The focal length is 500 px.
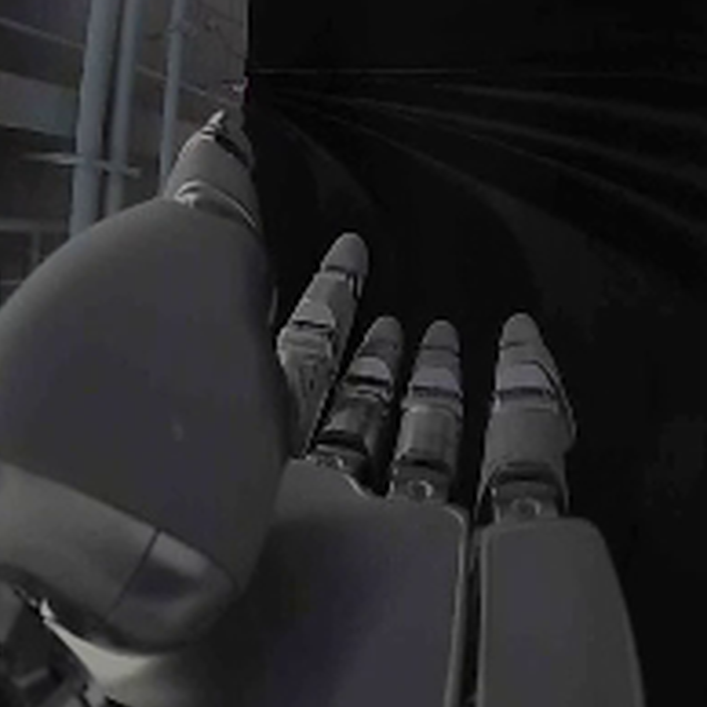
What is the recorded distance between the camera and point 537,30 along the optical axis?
35.19 inches

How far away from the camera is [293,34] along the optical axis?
3.967ft

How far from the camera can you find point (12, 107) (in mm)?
1491

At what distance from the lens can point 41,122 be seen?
1.625 m

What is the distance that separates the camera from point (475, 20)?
956 mm

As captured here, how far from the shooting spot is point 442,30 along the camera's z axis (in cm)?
99.9
